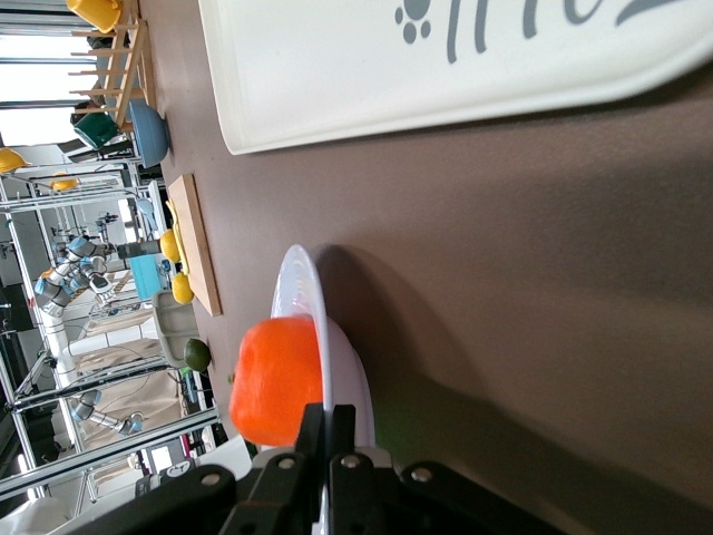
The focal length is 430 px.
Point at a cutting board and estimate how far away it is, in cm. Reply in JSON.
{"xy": [182, 192], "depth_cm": 74.9}
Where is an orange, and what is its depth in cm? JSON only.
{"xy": [279, 372], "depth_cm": 19.8}
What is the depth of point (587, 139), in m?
0.10
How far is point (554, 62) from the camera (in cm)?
10.1
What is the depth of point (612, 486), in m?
0.12
